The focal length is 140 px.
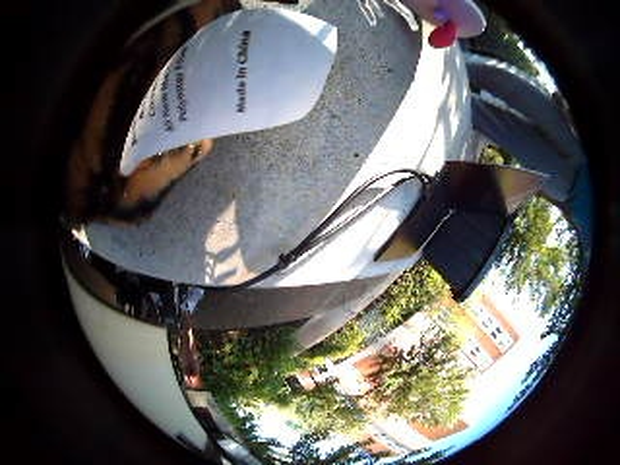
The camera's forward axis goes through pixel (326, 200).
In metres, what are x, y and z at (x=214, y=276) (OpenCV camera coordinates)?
(-0.109, 0.062, 0.116)

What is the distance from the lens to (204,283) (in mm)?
114

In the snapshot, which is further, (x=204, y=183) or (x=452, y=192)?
(x=452, y=192)

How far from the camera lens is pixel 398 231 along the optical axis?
0.851 ft

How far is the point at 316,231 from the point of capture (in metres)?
0.135

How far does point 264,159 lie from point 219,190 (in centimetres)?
3.6

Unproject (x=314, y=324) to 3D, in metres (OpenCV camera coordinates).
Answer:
(-0.166, 1.988, 2.231)

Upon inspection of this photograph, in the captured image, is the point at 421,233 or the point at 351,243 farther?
the point at 421,233

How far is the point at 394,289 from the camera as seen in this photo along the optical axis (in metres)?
3.776

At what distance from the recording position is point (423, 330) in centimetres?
365.2

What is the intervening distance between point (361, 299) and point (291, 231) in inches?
127.33

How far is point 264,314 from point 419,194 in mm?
1595

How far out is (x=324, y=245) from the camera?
0.178 metres

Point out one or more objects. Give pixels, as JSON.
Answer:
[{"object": "pink toy", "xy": [448, 18]}]

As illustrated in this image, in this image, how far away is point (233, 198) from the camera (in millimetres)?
90

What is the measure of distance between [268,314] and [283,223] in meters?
1.582

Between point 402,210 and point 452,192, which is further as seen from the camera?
point 452,192

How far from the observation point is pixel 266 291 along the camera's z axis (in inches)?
39.28
